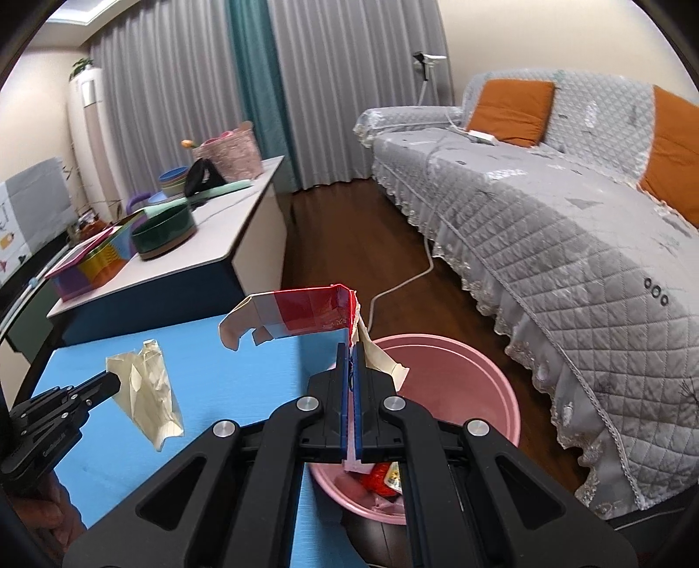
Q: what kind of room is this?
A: a living room
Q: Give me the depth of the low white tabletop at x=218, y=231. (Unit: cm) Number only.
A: 45.2
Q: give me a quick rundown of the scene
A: A black gripper holds a torn red-and-white piece of card near a round pink bin, next to a blue-covered table. A second gripper on the left holds a crumpled cream piece of paper. Behind them are a white-topped cabinet with baskets on it, grey and teal curtains, and a long sofa with a grey quilted cover and orange cushions.
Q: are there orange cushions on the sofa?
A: Yes, there are orange cushions on it.
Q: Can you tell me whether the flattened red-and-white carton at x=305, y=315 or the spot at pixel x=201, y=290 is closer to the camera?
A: flattened red-and-white carton at x=305, y=315
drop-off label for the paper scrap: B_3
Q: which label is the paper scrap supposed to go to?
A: B_3
